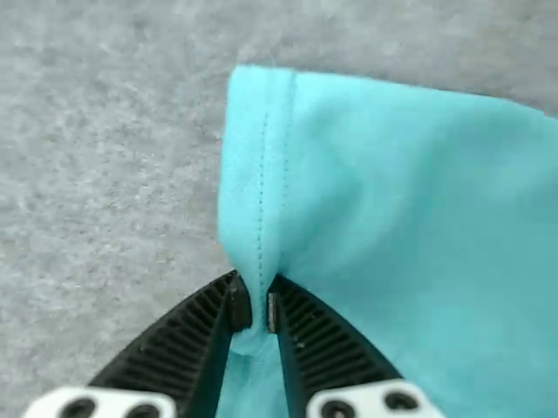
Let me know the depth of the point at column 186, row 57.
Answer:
Approximately 0.125 m.
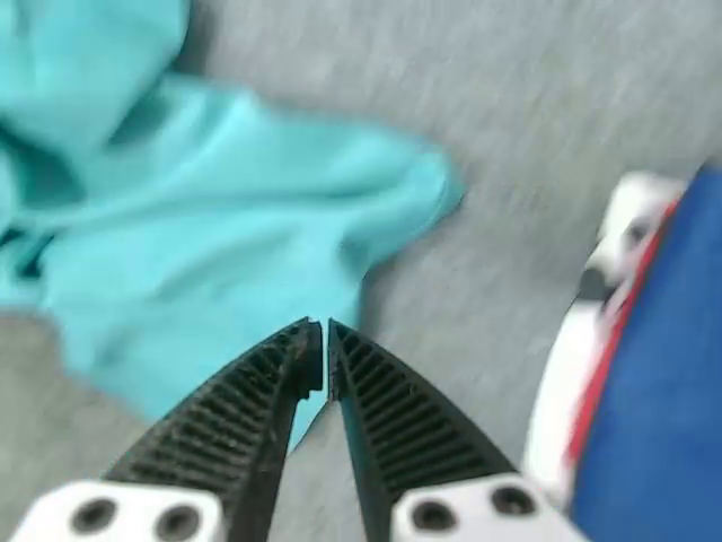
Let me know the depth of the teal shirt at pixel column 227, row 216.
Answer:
Approximately 0.221 m.
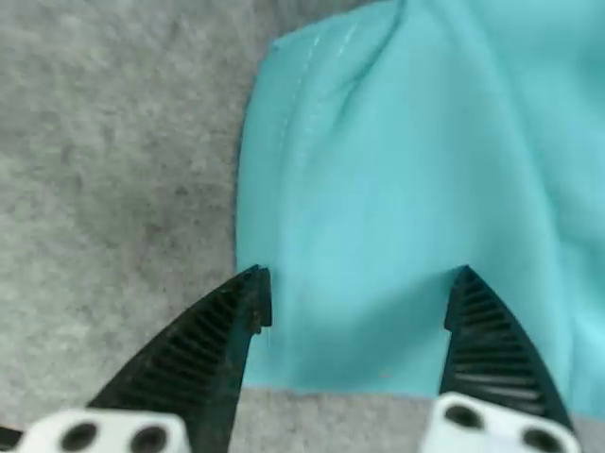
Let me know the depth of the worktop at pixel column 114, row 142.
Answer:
Approximately 0.112 m.
